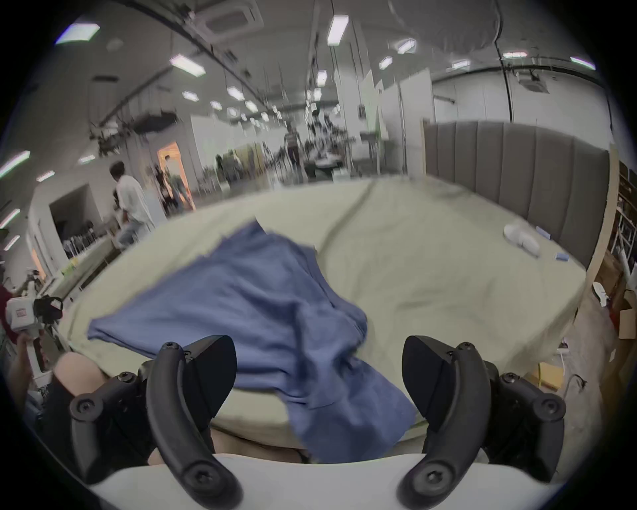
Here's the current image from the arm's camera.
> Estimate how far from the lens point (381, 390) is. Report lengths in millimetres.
160
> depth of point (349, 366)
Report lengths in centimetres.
15.6
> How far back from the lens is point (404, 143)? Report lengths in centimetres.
277.9
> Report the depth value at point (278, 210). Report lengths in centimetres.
75.4
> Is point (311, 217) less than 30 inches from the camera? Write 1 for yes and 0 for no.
1
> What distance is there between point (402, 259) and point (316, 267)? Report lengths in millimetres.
172
